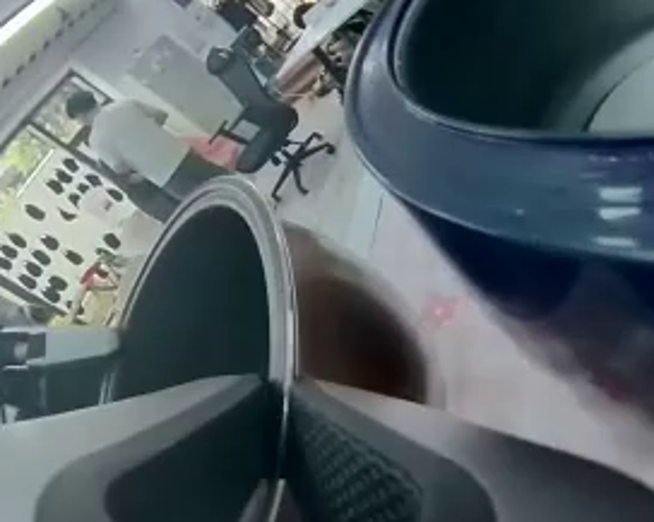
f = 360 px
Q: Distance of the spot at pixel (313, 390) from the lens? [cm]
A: About 10.3cm.
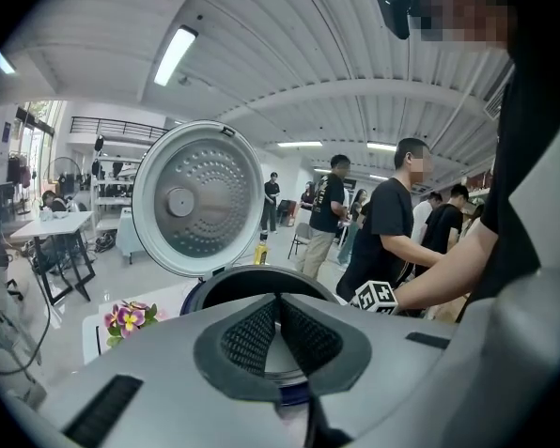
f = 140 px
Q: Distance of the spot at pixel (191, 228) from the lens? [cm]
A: About 20.9cm.
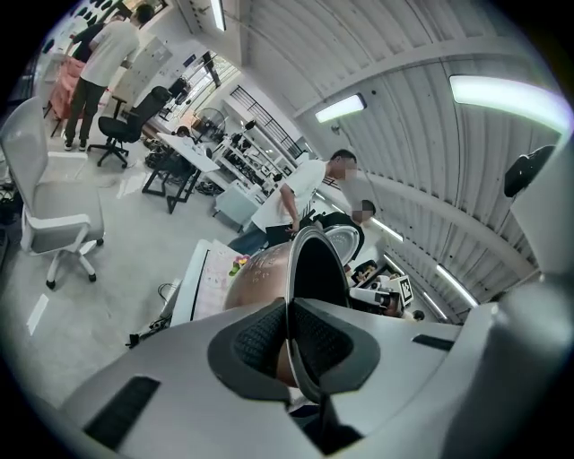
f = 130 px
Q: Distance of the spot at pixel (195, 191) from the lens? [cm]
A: About 222.3cm.
